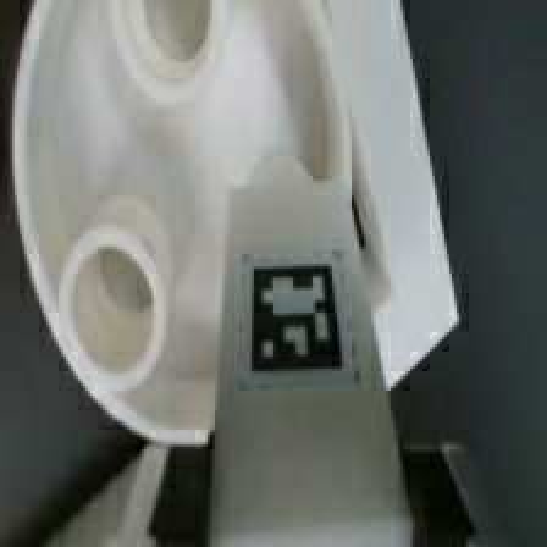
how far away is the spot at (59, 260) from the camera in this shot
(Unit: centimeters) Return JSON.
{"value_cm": 13}
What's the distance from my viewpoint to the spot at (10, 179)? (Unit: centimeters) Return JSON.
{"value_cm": 14}
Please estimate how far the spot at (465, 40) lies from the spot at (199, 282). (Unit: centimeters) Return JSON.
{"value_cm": 12}
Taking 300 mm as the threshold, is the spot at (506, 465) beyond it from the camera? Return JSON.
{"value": false}
